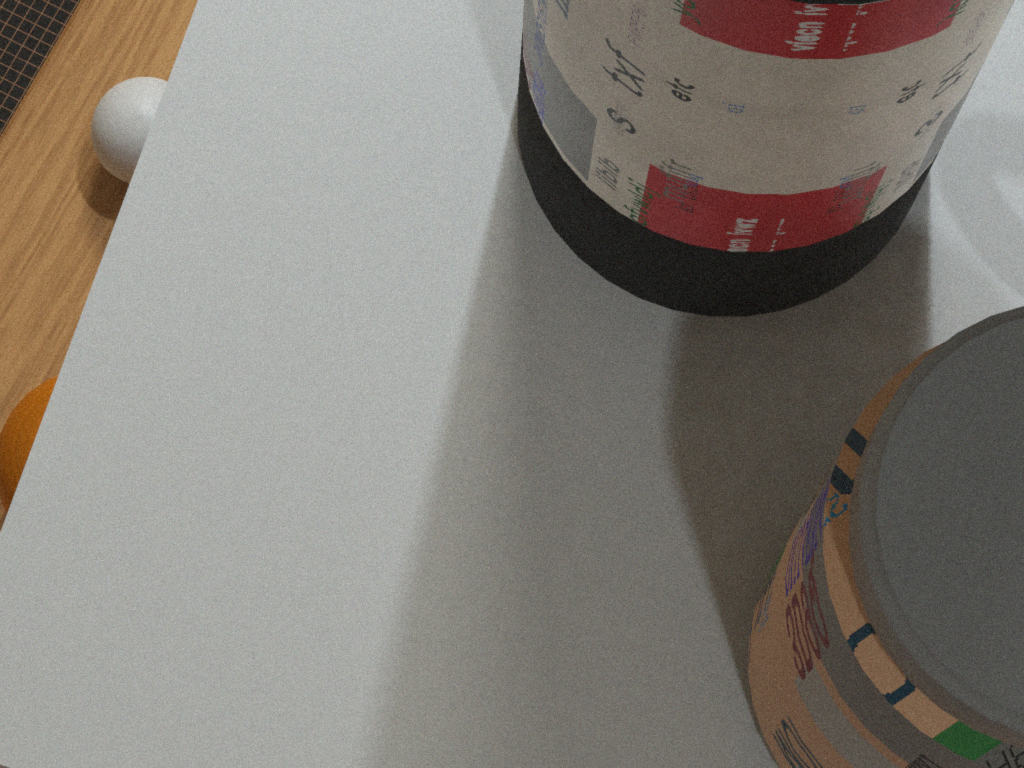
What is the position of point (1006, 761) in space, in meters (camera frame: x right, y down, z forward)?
(0.067, 0.051, 0.406)

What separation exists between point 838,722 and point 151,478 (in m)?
0.143

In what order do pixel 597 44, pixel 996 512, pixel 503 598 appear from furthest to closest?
pixel 503 598 → pixel 597 44 → pixel 996 512

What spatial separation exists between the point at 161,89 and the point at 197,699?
1.924 ft

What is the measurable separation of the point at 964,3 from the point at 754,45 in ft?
0.095

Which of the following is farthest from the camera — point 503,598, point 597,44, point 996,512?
point 503,598

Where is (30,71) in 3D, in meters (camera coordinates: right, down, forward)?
(-0.297, -0.193, 1.836)

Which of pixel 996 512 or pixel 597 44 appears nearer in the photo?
pixel 996 512

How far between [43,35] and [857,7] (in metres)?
1.496

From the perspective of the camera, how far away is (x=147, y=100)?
1.071 meters

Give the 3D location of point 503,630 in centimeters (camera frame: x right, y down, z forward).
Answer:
(-0.1, 4.3, 52.2)

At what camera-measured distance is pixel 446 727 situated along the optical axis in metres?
0.517

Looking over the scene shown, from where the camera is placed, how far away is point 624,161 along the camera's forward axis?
18.72 inches

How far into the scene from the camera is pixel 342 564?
0.524 meters

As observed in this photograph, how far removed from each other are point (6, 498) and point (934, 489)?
673mm

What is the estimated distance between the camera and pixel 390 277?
0.537 meters

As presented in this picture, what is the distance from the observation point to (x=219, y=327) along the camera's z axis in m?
0.534

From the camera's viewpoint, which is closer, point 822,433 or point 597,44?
point 597,44

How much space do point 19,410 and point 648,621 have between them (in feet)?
1.784

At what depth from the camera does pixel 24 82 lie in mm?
1834

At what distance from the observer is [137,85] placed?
107.6 cm

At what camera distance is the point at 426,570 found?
0.524 m
